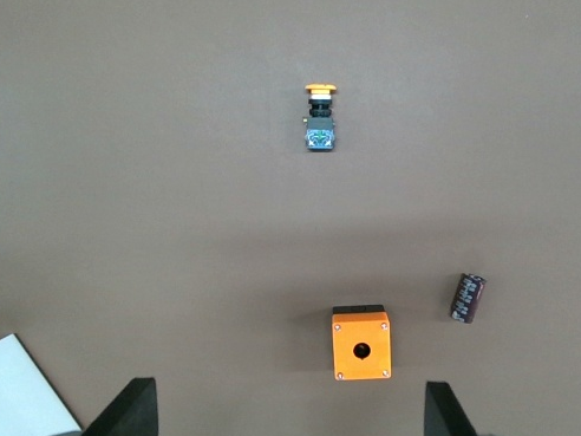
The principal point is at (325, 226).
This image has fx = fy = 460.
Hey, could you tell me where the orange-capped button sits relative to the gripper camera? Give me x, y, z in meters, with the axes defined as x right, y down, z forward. (-0.005, -0.132, 0.569)
